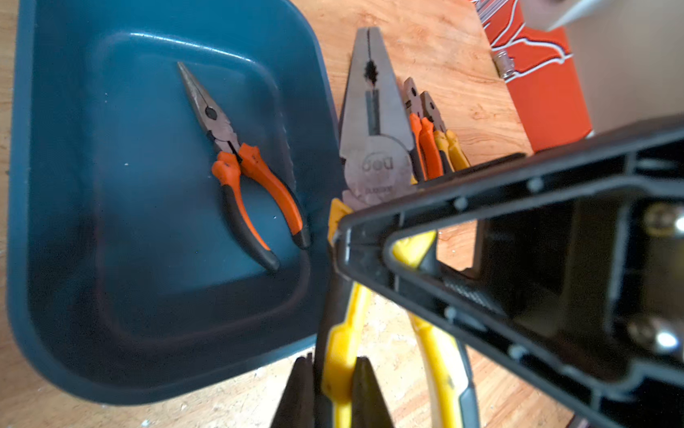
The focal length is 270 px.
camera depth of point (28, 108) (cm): 10.7
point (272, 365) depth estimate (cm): 19.2
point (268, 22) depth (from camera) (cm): 22.3
